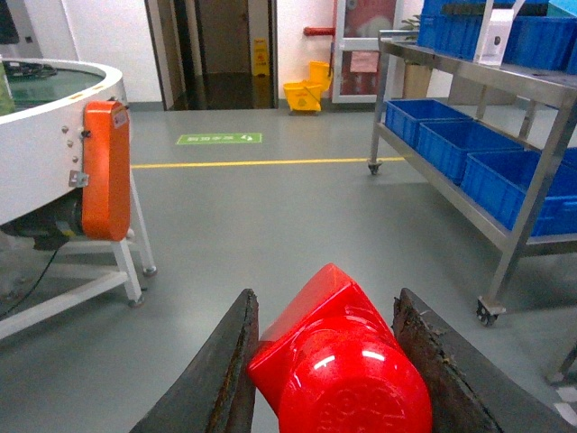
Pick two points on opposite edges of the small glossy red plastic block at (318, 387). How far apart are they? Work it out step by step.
Real size ≈ 2.9 cm
Edges: (277, 415), (393, 338)
Apparent size = √((393 − 277)² + (415 − 338)²) = 139 px
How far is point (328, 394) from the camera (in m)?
0.064
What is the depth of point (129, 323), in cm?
144.5
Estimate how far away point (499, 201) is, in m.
1.354
